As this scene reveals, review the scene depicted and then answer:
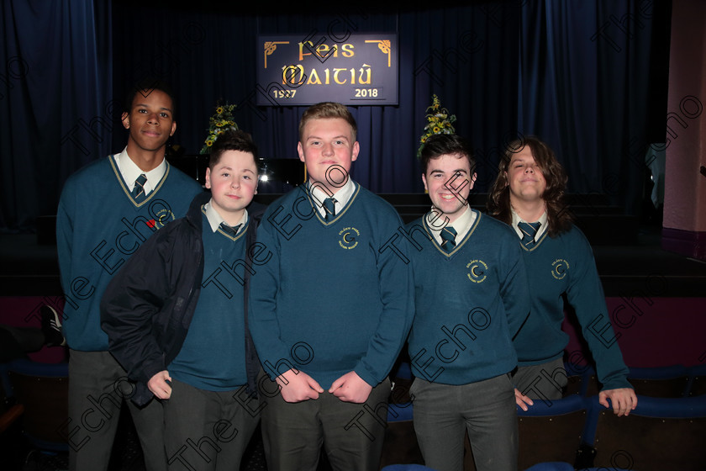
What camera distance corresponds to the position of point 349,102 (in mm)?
8188

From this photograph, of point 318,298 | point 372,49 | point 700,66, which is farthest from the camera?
point 372,49

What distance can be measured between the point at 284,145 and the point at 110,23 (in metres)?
3.13

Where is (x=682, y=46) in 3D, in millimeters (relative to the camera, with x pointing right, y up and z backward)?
(3403, 1946, -5254)

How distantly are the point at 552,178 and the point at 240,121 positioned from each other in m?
7.72

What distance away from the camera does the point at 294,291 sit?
147cm

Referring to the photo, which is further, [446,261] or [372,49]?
[372,49]

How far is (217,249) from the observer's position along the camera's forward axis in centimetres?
158

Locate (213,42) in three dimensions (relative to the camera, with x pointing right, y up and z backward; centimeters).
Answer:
(-240, 331, -874)

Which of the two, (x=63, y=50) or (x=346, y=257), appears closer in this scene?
(x=346, y=257)

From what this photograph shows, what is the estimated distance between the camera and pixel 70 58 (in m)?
7.07

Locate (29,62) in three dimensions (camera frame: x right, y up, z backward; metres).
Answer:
(-4.48, 2.39, -7.05)

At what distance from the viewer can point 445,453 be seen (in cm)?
145

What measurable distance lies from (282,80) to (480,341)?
746 centimetres

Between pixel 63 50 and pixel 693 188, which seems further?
pixel 63 50

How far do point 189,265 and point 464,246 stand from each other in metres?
0.83

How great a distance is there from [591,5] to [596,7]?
0.22 ft

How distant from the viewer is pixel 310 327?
1.45m

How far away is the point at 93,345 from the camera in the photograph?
1657 millimetres

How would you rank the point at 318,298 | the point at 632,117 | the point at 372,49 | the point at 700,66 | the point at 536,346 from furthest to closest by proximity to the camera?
the point at 372,49 → the point at 632,117 → the point at 700,66 → the point at 536,346 → the point at 318,298

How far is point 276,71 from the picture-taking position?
8211 mm

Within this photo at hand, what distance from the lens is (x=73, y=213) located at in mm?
1717

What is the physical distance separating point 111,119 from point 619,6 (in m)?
6.95
